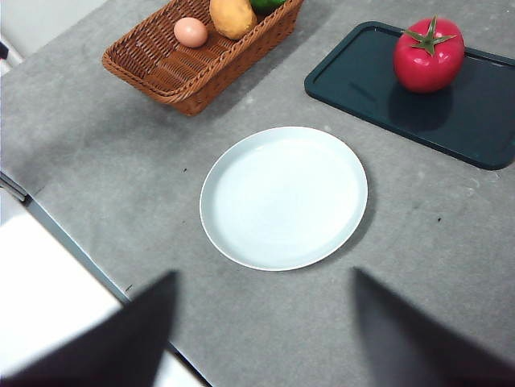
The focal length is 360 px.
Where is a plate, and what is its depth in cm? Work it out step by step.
Position in the image: (283, 197)
Opposite edges: (200, 198), (366, 198)
Apparent span = 366 - 200 = 166 px
True span ≈ 18.3 cm
Distance from the camera = focal length · true span / apparent span = 360 · 18.3 / 166 = 39.7 cm
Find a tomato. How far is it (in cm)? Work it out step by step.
Position in the image: (430, 48)
Opposite edges: (428, 18), (428, 92)
Apparent span = 92 - 18 = 74 px
True span ≈ 8.0 cm
Distance from the camera = focal length · true span / apparent span = 360 · 8.0 / 74 = 38.9 cm
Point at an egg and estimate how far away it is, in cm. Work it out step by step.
Position in the image: (190, 31)
Opposite edges: (174, 32), (207, 32)
Apparent span = 207 - 174 = 33 px
True span ≈ 5.1 cm
Distance from the camera = focal length · true span / apparent span = 360 · 5.1 / 33 = 55.6 cm
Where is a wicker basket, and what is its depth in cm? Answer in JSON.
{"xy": [166, 72], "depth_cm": 58.1}
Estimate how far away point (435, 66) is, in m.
0.395
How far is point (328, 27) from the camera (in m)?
0.561
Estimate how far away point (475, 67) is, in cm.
44.9
